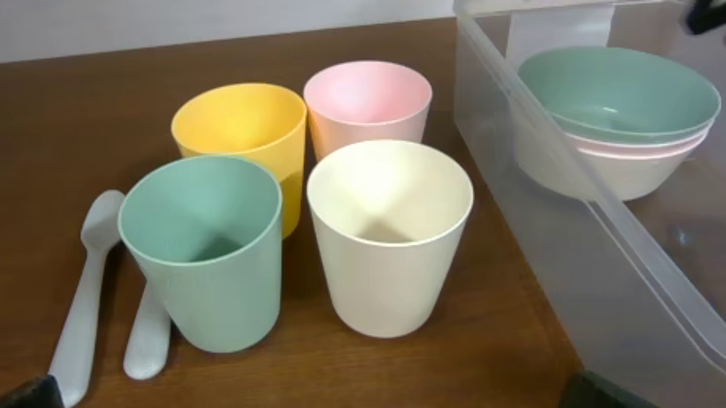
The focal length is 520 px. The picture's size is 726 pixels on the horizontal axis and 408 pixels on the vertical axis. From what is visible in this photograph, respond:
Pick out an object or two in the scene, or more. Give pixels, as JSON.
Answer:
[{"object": "pale bowl", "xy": [609, 170]}]

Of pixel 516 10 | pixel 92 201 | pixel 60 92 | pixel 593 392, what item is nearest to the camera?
pixel 593 392

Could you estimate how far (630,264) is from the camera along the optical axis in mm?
206

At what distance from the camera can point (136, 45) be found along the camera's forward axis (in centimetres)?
56.8

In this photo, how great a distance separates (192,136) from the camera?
0.297 meters

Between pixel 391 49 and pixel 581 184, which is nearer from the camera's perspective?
pixel 581 184

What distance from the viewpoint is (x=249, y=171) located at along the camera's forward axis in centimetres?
25.7

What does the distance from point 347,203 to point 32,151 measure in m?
0.309

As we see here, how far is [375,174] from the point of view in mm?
275

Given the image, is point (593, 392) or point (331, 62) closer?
point (593, 392)

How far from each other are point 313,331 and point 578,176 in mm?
153

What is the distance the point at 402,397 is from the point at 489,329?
0.209 ft

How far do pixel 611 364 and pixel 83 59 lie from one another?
0.578m

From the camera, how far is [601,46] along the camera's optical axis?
0.420m

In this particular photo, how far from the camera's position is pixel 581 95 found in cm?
40.6

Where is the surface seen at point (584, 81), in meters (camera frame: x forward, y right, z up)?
(0.402, 0.165, 0.092)

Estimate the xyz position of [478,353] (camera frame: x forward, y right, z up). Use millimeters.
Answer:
(270, 59, -78)

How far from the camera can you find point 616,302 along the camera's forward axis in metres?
0.226
